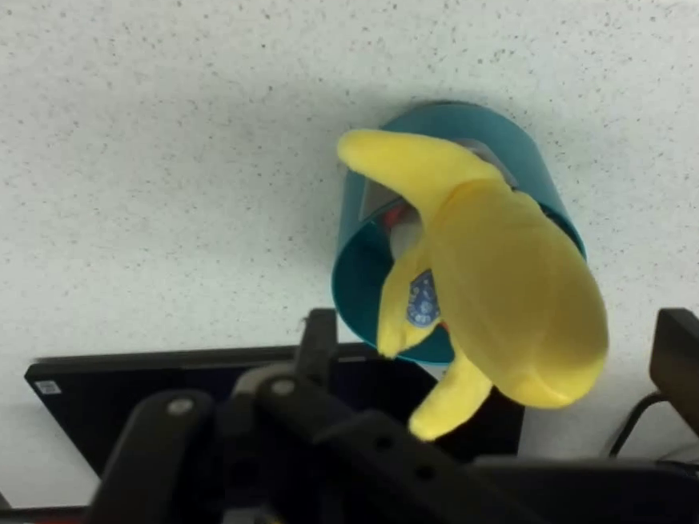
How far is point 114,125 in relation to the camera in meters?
0.307

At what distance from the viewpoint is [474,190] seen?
0.663ft

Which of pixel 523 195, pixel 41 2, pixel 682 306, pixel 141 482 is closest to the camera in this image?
pixel 141 482

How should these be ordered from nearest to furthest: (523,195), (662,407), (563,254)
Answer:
1. (563,254)
2. (523,195)
3. (662,407)

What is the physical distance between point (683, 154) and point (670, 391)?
0.206 meters

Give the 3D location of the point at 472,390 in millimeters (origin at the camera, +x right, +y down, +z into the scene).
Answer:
(45, 47, 214)

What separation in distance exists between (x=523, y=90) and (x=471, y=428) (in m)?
0.293

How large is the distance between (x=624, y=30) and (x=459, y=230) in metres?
0.147

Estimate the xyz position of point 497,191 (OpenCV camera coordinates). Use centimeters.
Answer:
(5.1, -2.4, 19.9)

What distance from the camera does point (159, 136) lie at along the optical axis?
1.018ft

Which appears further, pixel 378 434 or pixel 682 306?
pixel 682 306

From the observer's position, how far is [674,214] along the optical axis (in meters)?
0.332

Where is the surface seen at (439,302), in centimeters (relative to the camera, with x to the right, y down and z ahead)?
(3.1, 1.4, 19.9)

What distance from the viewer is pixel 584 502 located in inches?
3.41

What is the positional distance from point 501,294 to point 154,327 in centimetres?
30.4

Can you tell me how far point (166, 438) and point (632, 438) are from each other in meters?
0.497

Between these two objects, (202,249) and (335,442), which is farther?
(202,249)

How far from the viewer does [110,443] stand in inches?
19.28

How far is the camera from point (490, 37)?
266 millimetres

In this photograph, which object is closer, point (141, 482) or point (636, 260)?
point (141, 482)

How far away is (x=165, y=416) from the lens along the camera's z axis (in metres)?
0.106

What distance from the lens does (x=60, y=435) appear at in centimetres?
51.8

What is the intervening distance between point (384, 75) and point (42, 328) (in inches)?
11.87
